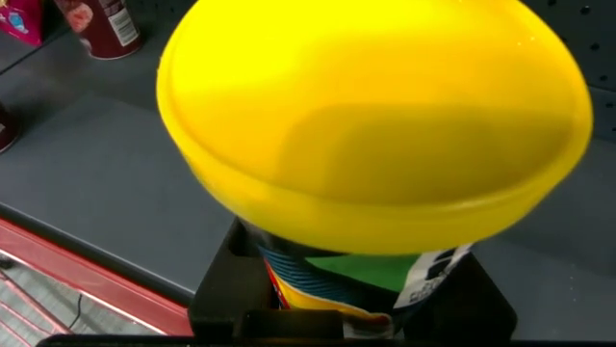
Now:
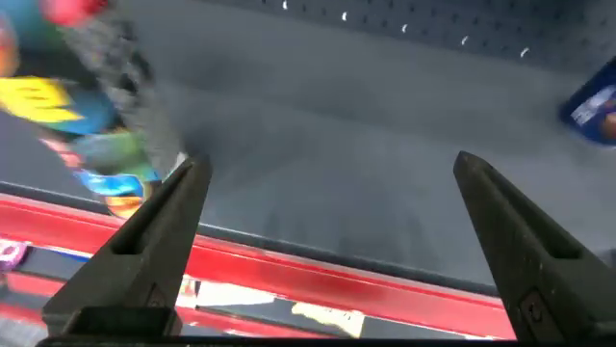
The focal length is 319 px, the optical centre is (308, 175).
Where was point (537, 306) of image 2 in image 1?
on the gripper
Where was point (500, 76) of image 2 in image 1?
out of view
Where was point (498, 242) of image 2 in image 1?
on the gripper
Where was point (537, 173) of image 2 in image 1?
out of view
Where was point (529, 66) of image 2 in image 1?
out of view
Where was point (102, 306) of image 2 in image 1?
on the gripper
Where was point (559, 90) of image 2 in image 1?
out of view
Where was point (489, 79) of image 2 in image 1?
out of view
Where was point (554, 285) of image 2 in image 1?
on the gripper
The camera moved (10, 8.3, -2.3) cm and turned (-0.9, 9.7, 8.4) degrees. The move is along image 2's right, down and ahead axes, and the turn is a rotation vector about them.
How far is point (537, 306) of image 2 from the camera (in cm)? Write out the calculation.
In image 1: it moves with the camera, so can't triangulate
Depth by eye ≈ 7.8 cm
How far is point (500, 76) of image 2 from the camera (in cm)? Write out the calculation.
In image 1: out of view, so can't triangulate
Depth by eye ≈ 37.9 cm
